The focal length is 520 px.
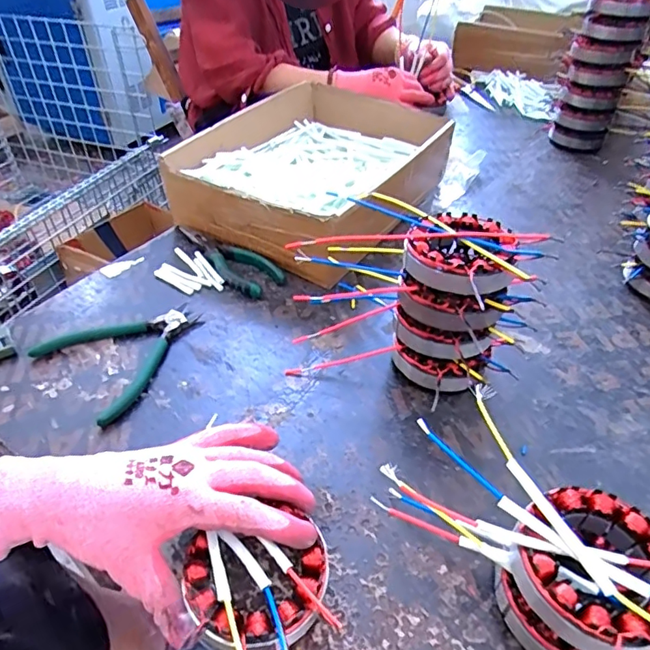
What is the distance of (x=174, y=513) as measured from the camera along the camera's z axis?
0.295 m

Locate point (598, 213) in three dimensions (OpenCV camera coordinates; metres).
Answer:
(0.369, -0.150, 0.698)

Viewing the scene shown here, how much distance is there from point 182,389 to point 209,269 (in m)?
0.173

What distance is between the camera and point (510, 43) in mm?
1056

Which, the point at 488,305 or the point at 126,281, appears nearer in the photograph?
the point at 488,305

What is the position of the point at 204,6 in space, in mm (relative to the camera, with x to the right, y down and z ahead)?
(-202, -536, 871)

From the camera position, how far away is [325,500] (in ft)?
1.237

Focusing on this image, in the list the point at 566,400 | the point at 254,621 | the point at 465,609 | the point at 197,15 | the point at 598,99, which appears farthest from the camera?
the point at 197,15

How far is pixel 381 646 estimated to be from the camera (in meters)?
0.308

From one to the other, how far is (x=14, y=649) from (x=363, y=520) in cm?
29.3

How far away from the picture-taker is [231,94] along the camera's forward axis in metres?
0.891

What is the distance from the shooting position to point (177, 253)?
59.2 cm

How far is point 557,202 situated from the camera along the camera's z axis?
72.1 cm

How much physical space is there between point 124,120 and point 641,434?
135.3 cm

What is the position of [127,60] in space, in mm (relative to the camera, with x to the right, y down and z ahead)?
(-462, -618, 1210)

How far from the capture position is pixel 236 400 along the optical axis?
1.459ft

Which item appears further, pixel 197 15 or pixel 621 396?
pixel 197 15

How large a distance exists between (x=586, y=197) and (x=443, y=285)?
1.554 ft

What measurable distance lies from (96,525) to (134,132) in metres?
1.272

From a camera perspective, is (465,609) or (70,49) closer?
(465,609)

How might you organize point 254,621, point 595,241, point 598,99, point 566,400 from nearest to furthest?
point 254,621, point 566,400, point 595,241, point 598,99

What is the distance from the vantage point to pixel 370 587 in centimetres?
33.3

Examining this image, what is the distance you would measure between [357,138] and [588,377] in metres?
0.473
